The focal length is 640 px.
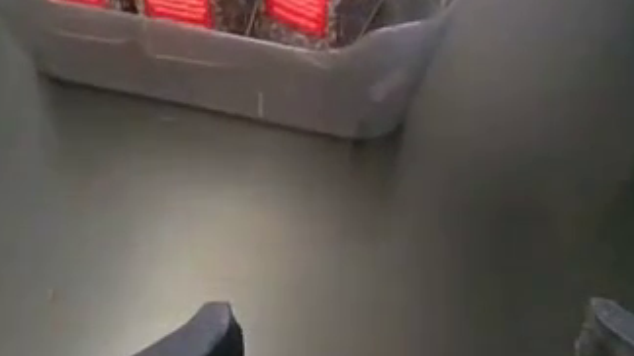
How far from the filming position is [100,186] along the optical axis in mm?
273

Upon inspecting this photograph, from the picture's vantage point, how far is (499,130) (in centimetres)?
29.9

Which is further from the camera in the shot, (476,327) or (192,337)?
(476,327)

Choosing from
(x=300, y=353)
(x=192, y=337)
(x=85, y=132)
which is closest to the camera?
(x=192, y=337)

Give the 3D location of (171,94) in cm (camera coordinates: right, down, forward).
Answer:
(-6.4, -3.6, 28.8)

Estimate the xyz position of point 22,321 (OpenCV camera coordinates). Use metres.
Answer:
(-0.111, 0.055, 0.242)

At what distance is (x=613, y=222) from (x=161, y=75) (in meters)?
0.21

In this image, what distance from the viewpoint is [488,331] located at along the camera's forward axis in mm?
248

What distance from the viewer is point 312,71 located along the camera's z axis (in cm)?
25.0

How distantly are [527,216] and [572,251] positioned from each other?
2.4 centimetres

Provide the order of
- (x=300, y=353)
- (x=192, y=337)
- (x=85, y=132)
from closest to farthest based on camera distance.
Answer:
(x=192, y=337)
(x=300, y=353)
(x=85, y=132)

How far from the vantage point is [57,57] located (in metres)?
0.28

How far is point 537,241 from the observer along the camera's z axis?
10.62 inches

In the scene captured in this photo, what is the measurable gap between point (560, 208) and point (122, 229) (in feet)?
0.62

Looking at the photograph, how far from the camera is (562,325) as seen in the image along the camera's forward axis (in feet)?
0.82

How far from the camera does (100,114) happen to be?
0.29 m

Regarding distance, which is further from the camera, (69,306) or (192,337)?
(69,306)

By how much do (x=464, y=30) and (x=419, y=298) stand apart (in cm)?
15.0

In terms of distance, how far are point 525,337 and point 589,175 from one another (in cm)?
8.9

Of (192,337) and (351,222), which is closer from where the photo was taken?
(192,337)

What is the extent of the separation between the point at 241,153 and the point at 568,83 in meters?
0.17

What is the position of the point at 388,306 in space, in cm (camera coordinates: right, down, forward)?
(2.9, 5.2, 25.2)

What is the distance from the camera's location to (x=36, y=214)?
26.5 centimetres
